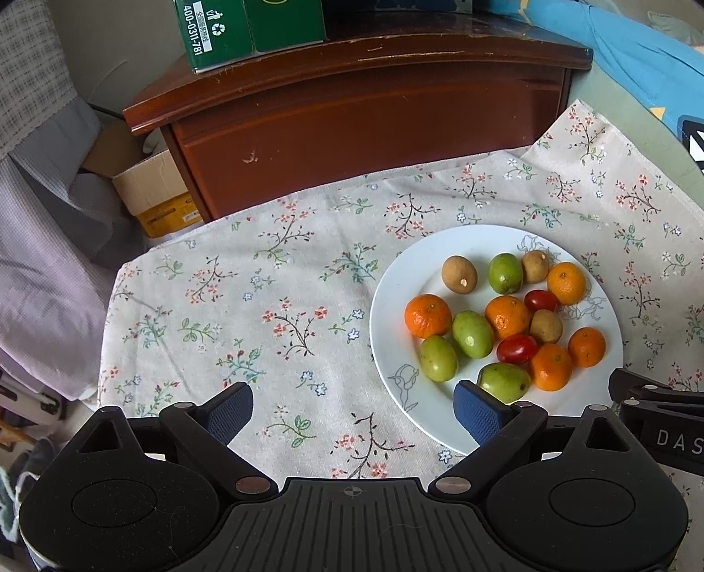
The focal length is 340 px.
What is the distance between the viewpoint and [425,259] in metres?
0.277

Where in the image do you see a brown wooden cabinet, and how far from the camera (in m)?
(366, 124), 0.306 m

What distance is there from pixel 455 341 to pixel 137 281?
316 millimetres

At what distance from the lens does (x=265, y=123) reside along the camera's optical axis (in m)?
0.279

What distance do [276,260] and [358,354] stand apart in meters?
0.124

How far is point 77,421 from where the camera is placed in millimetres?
548

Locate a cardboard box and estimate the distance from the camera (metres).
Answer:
(157, 196), 0.416 metres

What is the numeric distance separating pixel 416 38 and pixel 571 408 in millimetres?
312

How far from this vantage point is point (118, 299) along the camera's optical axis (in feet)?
0.994

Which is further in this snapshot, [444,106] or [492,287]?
[444,106]

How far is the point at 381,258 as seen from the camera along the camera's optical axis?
29.8cm

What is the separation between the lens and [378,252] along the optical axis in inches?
11.91

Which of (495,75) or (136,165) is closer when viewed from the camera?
(495,75)

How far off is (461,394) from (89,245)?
1.652ft

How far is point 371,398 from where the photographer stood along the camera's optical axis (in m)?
0.222

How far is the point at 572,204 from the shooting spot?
0.322 metres

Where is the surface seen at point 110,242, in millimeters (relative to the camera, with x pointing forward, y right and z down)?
(422, -367, -70)

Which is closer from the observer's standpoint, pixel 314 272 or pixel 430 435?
pixel 430 435

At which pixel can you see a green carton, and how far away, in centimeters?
(243, 24), 19.8 centimeters

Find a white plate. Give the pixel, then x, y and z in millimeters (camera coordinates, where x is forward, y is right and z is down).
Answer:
(400, 372), at (218, 32, 57)

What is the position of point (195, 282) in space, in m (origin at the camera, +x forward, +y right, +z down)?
(0.310, -0.153, -0.005)
